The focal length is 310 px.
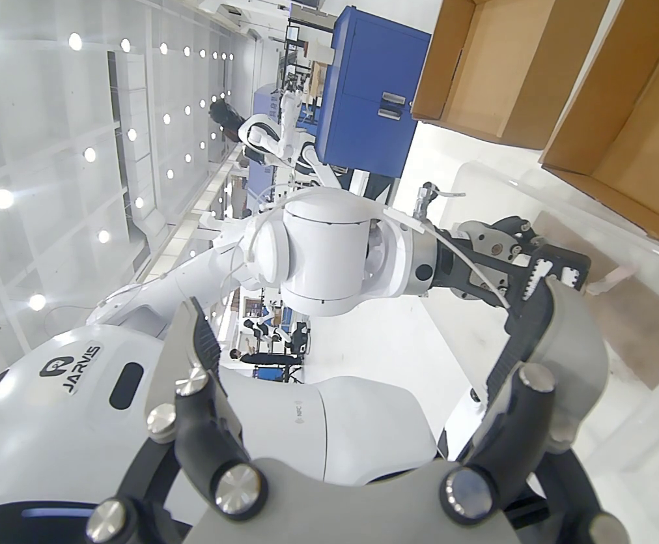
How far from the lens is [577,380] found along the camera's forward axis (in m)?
0.073

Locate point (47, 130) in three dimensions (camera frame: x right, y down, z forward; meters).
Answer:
(-3.544, -1.783, 3.914)

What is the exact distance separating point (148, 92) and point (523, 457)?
712.4cm

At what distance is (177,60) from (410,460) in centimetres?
787.7

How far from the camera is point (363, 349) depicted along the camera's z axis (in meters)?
2.520

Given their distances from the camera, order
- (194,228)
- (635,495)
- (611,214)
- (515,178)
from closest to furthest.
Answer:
1. (635,495)
2. (611,214)
3. (515,178)
4. (194,228)

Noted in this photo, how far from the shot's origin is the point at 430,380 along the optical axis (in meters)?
1.616

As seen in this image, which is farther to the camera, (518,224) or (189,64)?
(189,64)

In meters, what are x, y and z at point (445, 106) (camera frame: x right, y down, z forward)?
(0.234, -0.328, 0.607)

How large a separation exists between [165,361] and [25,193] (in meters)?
5.226

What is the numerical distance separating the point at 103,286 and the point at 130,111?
2.929 meters

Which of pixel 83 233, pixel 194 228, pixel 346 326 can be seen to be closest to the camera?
pixel 346 326

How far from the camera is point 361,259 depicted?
26.9 centimetres

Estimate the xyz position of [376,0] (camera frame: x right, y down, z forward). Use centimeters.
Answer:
(54.8, -307.1, 345.4)

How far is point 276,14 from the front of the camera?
20.310 ft

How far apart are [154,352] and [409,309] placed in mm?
1676

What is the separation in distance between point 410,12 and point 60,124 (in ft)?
14.751

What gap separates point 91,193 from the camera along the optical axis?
186.28 inches

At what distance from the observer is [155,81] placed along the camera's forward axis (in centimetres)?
569.1

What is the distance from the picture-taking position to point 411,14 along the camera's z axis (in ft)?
8.318

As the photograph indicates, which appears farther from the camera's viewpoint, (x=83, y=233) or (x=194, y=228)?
(x=194, y=228)

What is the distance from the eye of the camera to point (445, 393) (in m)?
1.481

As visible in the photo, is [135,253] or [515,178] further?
[135,253]
